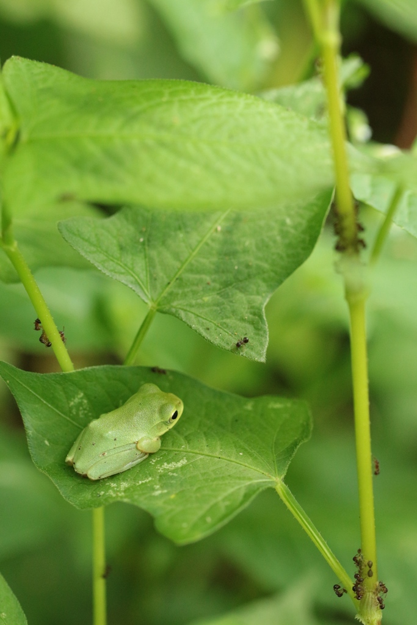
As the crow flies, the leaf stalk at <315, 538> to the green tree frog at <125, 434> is 46 millimeters.
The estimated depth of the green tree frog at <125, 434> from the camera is 181 millimeters.
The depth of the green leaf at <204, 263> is 170 millimeters.
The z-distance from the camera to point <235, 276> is 167 millimeters.
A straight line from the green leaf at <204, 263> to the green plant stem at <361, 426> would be 43 millimeters long.
